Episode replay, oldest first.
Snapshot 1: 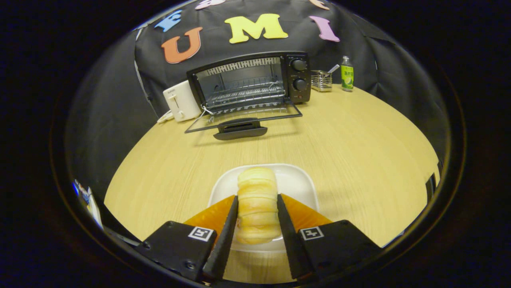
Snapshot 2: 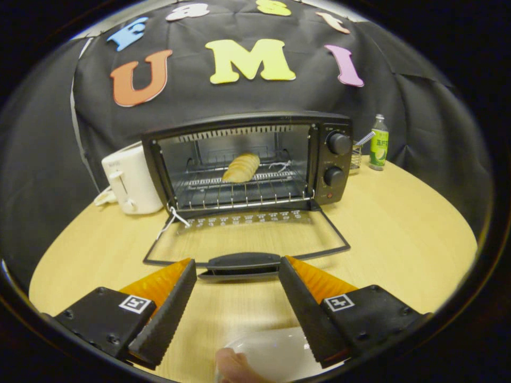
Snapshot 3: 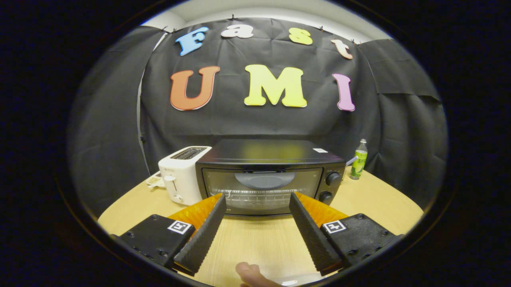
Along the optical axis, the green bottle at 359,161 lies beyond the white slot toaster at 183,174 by 0.157 metres.
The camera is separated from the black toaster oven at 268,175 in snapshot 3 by 0.229 metres.
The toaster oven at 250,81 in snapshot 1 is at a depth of 0.467 metres.
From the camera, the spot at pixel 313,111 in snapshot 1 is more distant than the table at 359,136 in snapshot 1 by 0.109 metres.
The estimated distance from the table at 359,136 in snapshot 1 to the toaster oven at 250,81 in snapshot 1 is 0.453 metres.
